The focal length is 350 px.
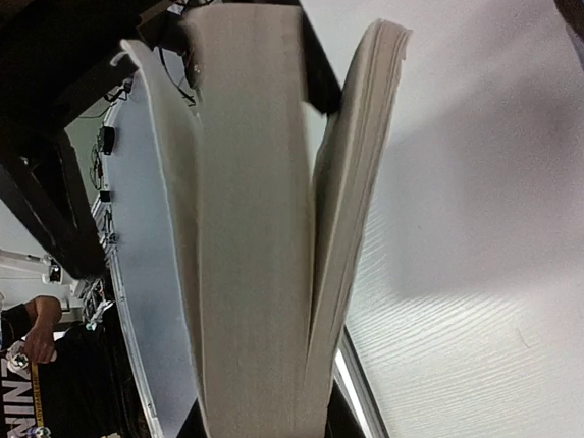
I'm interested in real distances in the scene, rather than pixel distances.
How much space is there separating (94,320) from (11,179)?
1090 millimetres

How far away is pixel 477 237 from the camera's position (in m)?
0.241

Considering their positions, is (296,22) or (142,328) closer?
(296,22)

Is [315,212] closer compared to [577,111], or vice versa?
[315,212]

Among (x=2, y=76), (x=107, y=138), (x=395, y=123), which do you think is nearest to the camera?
(x=2, y=76)

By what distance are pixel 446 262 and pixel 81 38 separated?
10.69 inches

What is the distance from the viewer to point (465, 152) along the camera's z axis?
248mm

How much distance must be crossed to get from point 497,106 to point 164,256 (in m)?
0.524

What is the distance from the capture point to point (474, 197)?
24.3 cm

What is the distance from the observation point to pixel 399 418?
0.274 metres

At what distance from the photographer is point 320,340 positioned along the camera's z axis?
0.058 meters

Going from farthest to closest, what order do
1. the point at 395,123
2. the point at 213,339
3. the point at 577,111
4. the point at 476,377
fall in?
1. the point at 395,123
2. the point at 476,377
3. the point at 577,111
4. the point at 213,339

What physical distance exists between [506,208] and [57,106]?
27.7cm

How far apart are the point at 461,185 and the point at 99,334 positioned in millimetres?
1066

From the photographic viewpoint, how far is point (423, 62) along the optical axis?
0.271m

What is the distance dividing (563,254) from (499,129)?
10.2 cm

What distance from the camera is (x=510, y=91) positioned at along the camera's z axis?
8.66 inches

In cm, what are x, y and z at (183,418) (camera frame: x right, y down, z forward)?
(-18.4, 34.9, 52.6)

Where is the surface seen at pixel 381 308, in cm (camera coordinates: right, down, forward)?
(7.9, 7.9, 29.7)

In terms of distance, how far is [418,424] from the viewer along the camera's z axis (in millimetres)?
260

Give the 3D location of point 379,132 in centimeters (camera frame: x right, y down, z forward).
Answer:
(1.7, -1.6, 6.4)

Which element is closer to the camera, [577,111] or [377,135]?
[377,135]

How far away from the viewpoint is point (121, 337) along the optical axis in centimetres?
83.8
